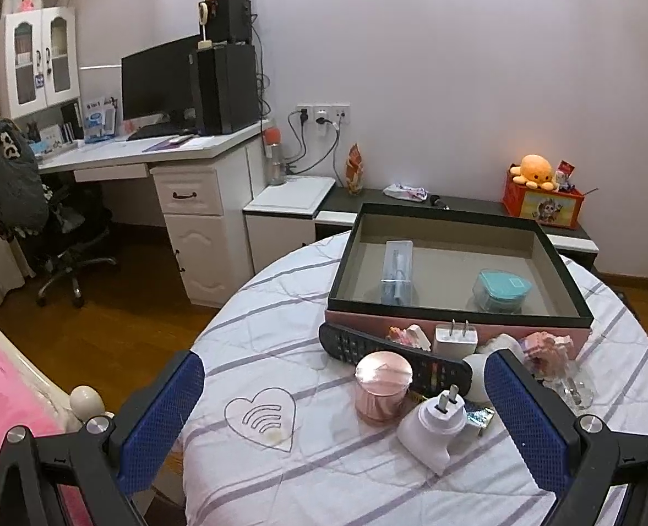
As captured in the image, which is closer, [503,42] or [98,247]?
[503,42]

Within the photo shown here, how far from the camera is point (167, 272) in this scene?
1730 millimetres

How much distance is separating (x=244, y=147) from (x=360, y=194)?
1.814ft

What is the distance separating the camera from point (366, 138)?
4.703ft

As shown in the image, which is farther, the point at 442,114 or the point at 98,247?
the point at 98,247

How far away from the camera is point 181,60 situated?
4.135 ft

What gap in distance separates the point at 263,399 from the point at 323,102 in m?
1.39

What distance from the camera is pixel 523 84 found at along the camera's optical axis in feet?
3.65

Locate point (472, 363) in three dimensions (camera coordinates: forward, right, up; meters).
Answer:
(0.263, 0.127, -0.088)

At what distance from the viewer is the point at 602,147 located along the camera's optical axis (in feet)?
3.67

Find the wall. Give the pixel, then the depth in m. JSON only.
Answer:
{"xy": [459, 30], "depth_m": 1.073}

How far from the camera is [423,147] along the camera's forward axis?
1.39 meters

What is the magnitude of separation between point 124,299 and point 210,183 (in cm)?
88.0

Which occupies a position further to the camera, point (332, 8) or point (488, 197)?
point (488, 197)

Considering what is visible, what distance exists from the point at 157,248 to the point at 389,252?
1.93m

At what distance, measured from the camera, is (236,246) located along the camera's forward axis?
133.3 centimetres

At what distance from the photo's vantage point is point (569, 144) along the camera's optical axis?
117.8 centimetres

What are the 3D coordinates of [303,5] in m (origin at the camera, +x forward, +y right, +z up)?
(1.162, -0.104, 1.114)
